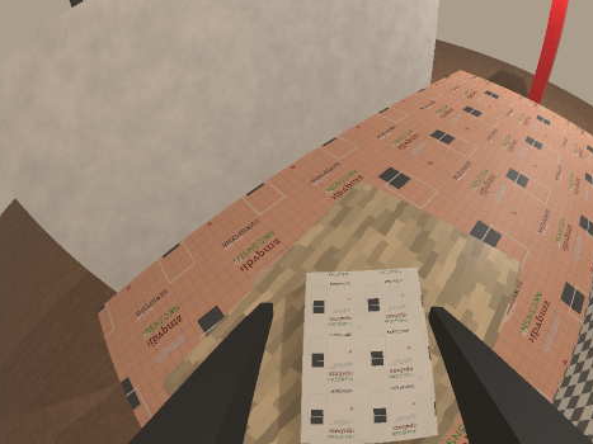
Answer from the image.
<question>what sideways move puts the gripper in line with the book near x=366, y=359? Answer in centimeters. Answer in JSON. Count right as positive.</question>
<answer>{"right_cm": 3.2}</answer>
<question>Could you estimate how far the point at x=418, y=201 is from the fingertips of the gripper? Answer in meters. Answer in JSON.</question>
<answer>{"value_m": 0.419}</answer>
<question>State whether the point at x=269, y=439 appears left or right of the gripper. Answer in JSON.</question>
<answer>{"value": "left"}</answer>
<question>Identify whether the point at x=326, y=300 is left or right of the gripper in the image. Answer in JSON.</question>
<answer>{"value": "left"}</answer>
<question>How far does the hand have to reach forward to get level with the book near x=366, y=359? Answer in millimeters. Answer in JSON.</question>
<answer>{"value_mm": 147}</answer>
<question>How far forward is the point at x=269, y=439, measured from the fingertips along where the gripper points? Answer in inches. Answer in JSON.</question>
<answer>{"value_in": 2.9}</answer>
